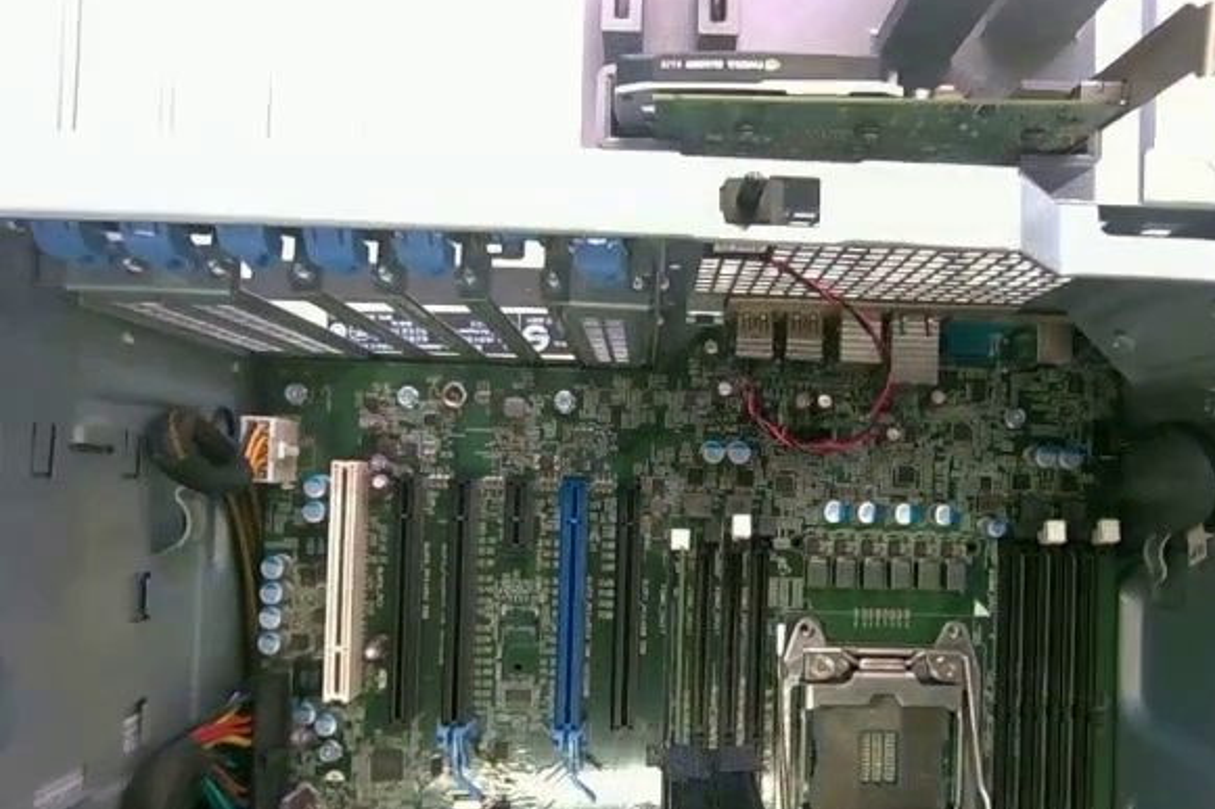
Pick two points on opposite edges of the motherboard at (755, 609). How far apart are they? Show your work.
Real size ≈ 31.4 cm
Endpoints: (262, 640), (1101, 588)
Apparent size = √((1101 - 262)² + (640 - 588)²) = 841 px
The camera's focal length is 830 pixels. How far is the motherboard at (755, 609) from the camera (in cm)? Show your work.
Depth = focal length × real size / apparent size = 830 × 31.4 / 841 = 31.0 cm
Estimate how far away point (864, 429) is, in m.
0.31
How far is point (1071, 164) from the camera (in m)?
0.29
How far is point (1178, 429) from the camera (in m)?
0.28
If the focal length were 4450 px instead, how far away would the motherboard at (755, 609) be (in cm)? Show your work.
Depth = focal length × real size / apparent size = 4450 × 31.4 / 841 = 166.1 cm
